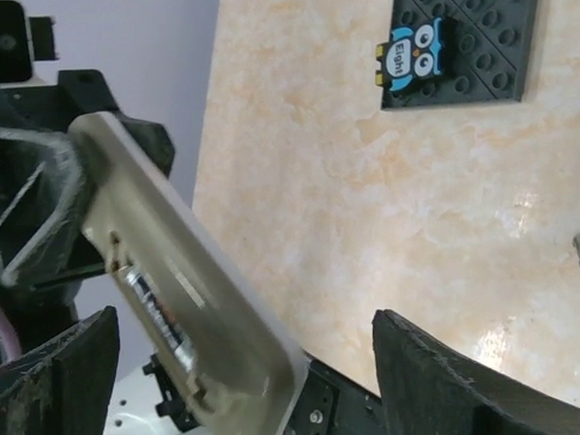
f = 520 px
If the dark battery stays put, which way does the owl tile go to reach it, right or left?
[A] right [B] left
[B] left
Relative to where the owl tile is, is the dark battery closer to the lens or farther from it?
[A] closer [B] farther
[A] closer
Is the owl tile under 5 cm across?
[A] No [B] Yes
[A] No
To head to the owl tile, should the dark battery move down or up in the image?
[A] down [B] up
[B] up
